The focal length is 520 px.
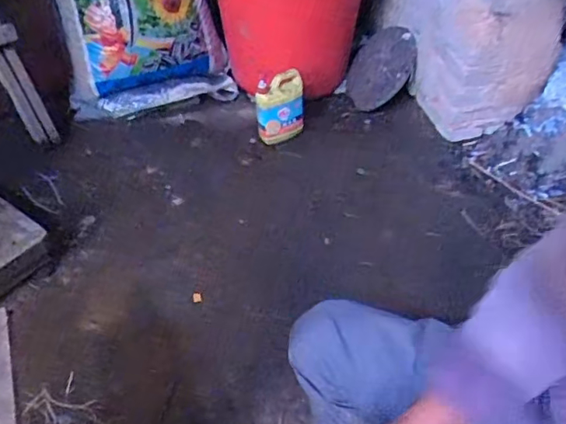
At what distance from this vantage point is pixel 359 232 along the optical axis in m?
1.407

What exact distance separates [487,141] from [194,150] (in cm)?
94.4

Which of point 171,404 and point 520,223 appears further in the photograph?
point 520,223

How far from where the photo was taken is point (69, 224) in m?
1.450

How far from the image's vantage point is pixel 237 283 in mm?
1308

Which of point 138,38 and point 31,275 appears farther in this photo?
point 138,38

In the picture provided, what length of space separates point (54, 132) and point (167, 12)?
1.696 feet

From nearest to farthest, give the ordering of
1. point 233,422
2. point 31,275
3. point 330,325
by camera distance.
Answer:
1. point 330,325
2. point 233,422
3. point 31,275

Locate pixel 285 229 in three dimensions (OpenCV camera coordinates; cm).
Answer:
(0.7, 4.7, 141.3)

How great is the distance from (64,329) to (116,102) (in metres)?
0.785

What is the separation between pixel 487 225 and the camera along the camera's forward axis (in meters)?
1.363

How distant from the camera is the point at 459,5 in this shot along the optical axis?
124.9 cm

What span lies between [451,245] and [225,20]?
109.1cm

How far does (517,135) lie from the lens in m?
1.473

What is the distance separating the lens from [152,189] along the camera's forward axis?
1.628 metres

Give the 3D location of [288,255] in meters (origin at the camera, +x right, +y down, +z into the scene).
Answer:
(0.013, 0.113, 1.345)

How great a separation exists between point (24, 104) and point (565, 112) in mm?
1572

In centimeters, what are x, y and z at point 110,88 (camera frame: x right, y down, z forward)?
(-55.5, -39.9, 168.1)

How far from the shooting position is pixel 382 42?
163.8 centimetres

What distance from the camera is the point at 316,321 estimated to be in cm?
65.7

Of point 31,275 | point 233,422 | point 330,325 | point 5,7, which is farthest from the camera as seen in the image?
point 5,7

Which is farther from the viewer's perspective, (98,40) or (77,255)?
(98,40)

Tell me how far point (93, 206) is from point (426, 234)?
940mm
